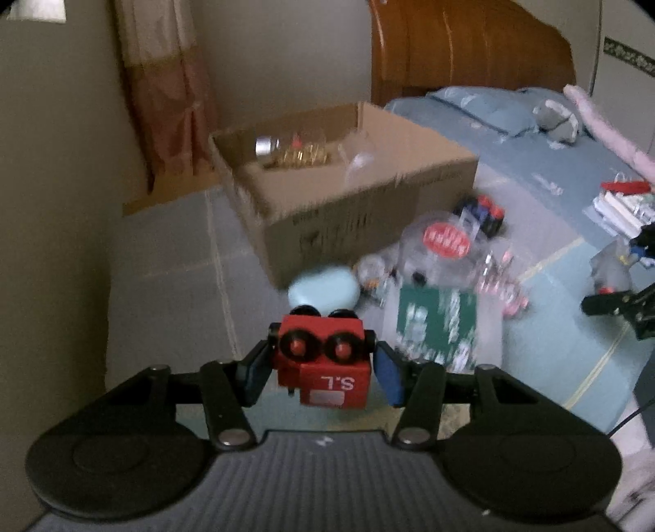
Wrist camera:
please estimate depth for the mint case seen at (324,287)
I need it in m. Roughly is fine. 0.24m
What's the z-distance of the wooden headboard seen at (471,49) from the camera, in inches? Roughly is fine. 40in
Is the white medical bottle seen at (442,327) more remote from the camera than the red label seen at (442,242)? no
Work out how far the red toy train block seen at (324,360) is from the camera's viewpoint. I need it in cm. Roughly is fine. 13cm
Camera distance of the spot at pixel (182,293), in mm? 265mm
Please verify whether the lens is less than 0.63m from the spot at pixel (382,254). yes
